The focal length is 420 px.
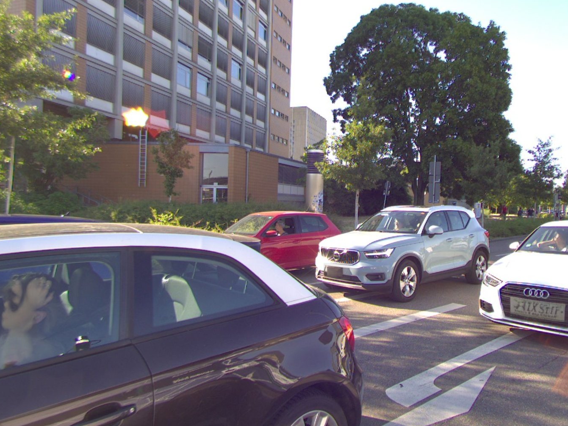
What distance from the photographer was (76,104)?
3070 centimetres

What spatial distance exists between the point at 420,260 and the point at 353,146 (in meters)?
8.13

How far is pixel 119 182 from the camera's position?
2999cm

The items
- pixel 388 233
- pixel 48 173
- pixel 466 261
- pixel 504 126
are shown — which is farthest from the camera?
pixel 504 126

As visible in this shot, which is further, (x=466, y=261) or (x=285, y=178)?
(x=285, y=178)

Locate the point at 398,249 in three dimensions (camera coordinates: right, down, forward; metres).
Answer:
(1.91, 0.58, 6.88)

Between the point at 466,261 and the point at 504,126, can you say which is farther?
the point at 504,126

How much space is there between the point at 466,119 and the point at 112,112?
28.4 m

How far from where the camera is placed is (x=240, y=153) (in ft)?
92.7

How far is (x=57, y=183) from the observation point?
1241 inches

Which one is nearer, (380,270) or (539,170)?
(380,270)

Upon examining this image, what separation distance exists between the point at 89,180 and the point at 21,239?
1253 inches

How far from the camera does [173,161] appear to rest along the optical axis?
2169 centimetres

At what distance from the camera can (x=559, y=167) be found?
30.3 m

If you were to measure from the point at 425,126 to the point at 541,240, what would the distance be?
1236 inches

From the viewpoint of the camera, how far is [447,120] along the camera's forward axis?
32338 millimetres

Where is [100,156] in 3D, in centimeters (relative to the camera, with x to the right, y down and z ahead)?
(-1275, -379, 3040)

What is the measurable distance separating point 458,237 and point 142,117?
34.0 metres

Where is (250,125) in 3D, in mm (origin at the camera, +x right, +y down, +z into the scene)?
(-4167, -11051, 55213)

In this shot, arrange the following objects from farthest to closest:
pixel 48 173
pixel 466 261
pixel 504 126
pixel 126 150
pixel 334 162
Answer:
pixel 504 126, pixel 126 150, pixel 48 173, pixel 334 162, pixel 466 261

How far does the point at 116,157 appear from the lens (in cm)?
3004

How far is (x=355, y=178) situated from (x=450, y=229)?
24.0 ft

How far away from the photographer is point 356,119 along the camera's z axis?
1464 centimetres
